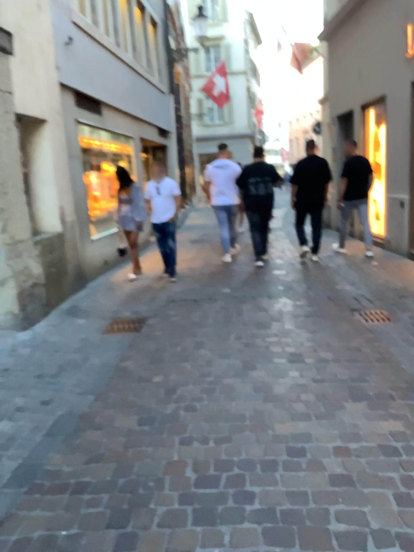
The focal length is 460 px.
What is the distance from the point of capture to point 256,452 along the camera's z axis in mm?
2248

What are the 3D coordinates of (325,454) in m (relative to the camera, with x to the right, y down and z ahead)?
(0.57, 0.88, 2.19)

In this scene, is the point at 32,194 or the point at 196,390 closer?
the point at 196,390

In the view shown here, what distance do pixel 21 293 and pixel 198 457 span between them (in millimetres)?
2981

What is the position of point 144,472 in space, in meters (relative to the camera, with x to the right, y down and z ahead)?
(-0.29, 0.94, 2.17)

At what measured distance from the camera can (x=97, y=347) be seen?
393cm

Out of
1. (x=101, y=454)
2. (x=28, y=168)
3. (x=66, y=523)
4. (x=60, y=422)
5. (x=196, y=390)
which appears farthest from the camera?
(x=28, y=168)

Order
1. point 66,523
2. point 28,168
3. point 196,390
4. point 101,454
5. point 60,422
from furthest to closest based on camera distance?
point 28,168 > point 196,390 > point 60,422 > point 101,454 > point 66,523

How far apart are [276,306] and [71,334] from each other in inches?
76.1

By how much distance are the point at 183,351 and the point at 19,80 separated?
2994 mm

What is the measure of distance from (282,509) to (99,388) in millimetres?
1676

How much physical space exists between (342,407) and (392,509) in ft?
2.70

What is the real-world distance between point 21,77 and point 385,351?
13.4ft

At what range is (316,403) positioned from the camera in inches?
107

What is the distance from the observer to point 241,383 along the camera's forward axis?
9.92 ft

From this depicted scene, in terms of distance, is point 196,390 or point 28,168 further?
point 28,168

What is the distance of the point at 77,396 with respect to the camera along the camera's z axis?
304 cm

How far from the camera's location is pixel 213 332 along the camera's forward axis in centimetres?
401

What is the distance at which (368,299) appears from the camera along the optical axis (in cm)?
453

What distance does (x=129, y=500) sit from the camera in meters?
1.97

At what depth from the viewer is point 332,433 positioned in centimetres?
238

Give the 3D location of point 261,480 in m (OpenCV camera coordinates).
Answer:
(0.24, 0.92, 2.03)
